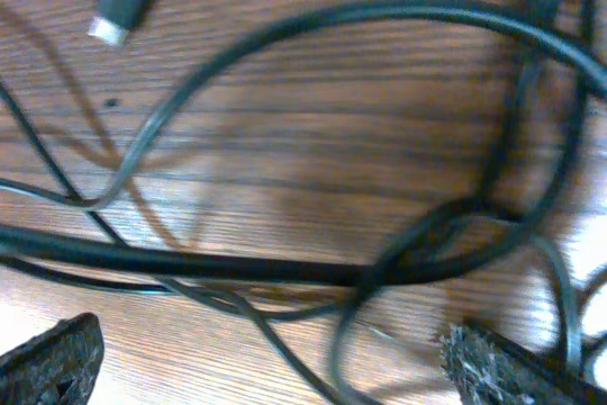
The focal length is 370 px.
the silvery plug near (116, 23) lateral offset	left: 4.7 cm
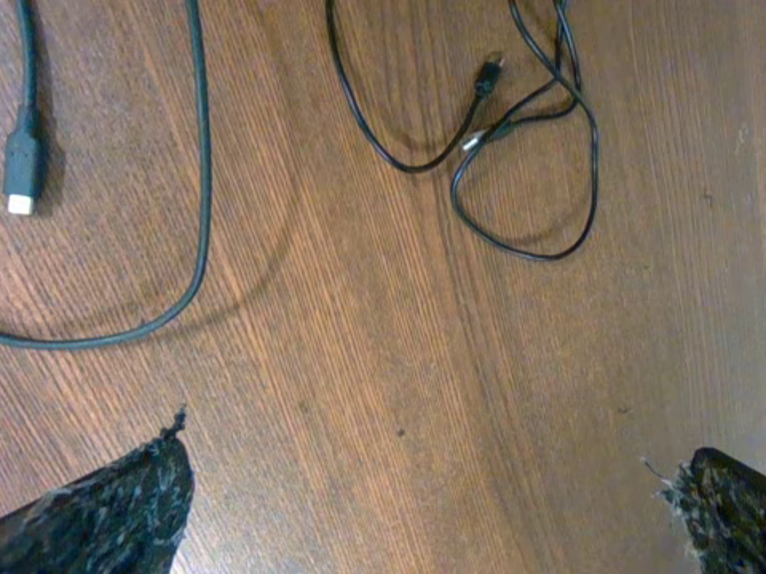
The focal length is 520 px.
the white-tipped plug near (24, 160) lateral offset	left: 16.2 cm
